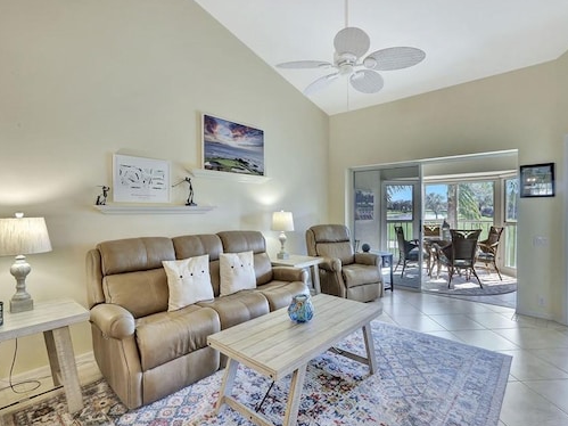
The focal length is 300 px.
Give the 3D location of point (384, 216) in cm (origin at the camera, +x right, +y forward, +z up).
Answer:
(175, 501, -7)

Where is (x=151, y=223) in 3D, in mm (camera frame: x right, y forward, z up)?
(-1331, 3097, -113)

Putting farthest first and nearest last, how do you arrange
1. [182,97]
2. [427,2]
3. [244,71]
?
1. [244,71]
2. [182,97]
3. [427,2]

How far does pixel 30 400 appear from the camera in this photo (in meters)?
2.15

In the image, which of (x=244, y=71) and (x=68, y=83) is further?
(x=244, y=71)

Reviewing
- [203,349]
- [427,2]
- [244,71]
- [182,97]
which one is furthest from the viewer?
[244,71]

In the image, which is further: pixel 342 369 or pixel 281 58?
pixel 281 58

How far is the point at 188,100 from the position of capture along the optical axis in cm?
338

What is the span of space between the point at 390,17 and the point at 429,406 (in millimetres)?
3424

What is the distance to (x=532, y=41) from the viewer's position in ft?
9.86

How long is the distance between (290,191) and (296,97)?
1.52 metres

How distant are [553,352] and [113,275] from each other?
388 cm

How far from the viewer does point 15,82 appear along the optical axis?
2356mm

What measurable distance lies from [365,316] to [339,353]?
49 centimetres

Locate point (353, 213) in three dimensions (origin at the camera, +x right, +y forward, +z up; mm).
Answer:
(1272, 5263, -14)

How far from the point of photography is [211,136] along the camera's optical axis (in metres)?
3.57

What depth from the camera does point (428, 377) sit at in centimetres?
218

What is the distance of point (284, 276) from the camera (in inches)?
134

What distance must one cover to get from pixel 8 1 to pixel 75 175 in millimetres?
1304

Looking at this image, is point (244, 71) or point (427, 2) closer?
point (427, 2)

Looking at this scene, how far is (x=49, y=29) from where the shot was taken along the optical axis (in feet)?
8.21

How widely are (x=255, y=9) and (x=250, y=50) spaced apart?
72 cm

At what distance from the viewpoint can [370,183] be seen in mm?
5087
